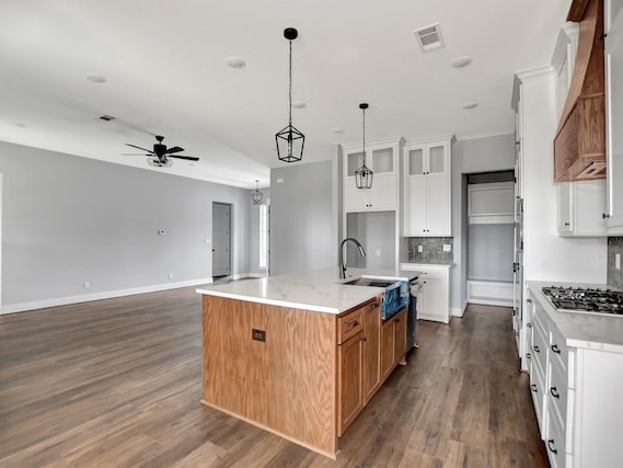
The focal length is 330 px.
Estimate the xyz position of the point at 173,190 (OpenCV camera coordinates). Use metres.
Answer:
(-3.42, -1.08, 7.98)

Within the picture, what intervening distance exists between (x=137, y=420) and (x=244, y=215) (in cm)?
817

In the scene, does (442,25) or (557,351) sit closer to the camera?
(557,351)

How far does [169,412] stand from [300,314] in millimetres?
1346

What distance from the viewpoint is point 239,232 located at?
10038mm

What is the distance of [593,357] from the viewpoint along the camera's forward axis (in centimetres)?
133

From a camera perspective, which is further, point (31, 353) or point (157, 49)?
point (31, 353)

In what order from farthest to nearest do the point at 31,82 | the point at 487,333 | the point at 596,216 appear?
the point at 487,333 → the point at 31,82 → the point at 596,216

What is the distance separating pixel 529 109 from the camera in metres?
3.16

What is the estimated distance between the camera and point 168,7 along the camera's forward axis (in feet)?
7.20

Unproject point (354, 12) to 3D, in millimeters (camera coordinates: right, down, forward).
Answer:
(296, -1546, 2290)

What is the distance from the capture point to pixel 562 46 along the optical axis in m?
2.63

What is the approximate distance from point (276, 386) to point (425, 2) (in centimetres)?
273

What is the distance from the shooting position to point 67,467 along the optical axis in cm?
182

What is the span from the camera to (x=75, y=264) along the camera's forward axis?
609cm

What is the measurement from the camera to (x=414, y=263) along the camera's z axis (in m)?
5.18

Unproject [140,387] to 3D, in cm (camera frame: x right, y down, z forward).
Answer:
(-148, 133, 279)

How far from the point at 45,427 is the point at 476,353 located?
3.95 metres

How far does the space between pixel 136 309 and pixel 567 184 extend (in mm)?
6212

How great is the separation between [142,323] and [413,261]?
440cm

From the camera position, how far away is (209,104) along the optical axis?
387 cm

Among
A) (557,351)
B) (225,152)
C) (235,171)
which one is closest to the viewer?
(557,351)

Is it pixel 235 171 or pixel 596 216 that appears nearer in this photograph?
pixel 596 216
